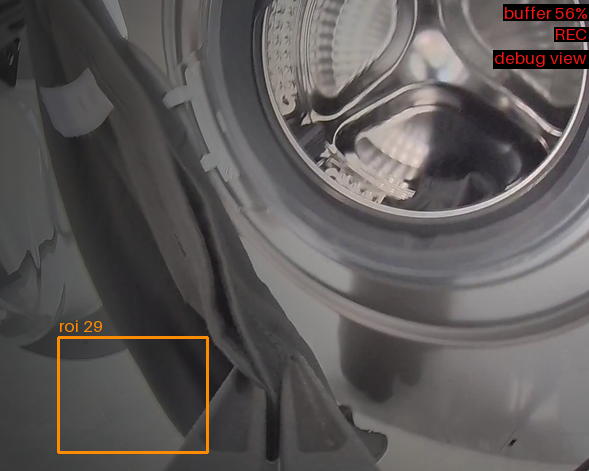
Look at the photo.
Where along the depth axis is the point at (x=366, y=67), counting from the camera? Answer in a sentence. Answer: The point at (x=366, y=67) appears at a camera distance of 39 cm.
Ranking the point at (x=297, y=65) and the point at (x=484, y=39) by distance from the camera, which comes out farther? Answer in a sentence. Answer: Between the point at (x=297, y=65) and the point at (x=484, y=39), the one lying at greater depth is the point at (x=297, y=65).
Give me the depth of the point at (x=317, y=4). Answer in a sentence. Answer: The distance between the lens and the point at (x=317, y=4) is 37 cm.
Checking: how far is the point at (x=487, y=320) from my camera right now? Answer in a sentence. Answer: Seen from the camera, the point at (x=487, y=320) lies at a depth of 19 cm.
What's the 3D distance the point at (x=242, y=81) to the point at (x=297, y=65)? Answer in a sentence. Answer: From the point at (x=242, y=81) to the point at (x=297, y=65) it is 28 cm.
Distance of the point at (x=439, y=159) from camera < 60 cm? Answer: yes
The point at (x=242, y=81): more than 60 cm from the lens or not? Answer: no
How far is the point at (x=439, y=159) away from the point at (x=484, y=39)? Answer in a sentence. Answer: The point at (x=439, y=159) and the point at (x=484, y=39) sit about 21 cm from each other.
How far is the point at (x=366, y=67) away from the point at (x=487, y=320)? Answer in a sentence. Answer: The Euclidean distance from the point at (x=366, y=67) to the point at (x=487, y=320) measures 41 cm.
